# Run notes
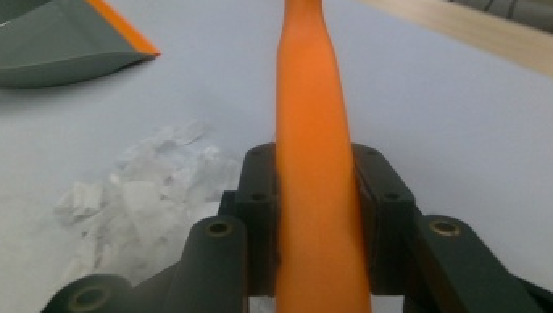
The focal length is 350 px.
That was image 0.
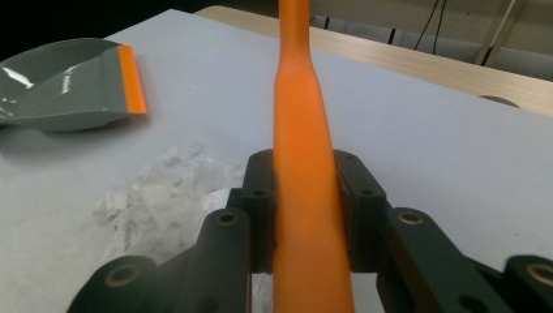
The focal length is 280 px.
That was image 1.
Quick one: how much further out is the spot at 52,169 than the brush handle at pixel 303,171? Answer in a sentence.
The front-to-back separation from the brush handle at pixel 303,171 back to the spot at 52,169 is 0.168 m.
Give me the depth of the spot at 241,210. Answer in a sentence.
The spot at 241,210 sits 0.074 m from the camera.
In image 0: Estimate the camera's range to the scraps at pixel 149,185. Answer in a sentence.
The camera sees the scraps at pixel 149,185 at a depth of 0.212 m.
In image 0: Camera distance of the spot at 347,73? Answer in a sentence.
Relative to the camera, the spot at 347,73 sits at a depth of 0.273 m.
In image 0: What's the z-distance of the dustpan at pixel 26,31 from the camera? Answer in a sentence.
The estimated depth of the dustpan at pixel 26,31 from the camera is 0.335 m.
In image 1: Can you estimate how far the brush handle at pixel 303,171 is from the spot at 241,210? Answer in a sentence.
From the spot at 241,210 to the brush handle at pixel 303,171 it is 0.027 m.
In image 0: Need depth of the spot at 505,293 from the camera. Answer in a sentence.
The range from the camera to the spot at 505,293 is 0.052 m.
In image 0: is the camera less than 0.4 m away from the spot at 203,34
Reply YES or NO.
YES.
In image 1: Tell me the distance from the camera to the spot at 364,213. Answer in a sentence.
Looking through the camera, the spot at 364,213 is about 0.075 m away.
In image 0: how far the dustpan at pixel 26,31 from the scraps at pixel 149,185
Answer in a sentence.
Between the dustpan at pixel 26,31 and the scraps at pixel 149,185, the distance is 0.246 m.
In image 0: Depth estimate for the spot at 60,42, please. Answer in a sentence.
The camera sees the spot at 60,42 at a depth of 0.319 m.
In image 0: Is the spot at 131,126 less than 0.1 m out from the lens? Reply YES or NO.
NO.
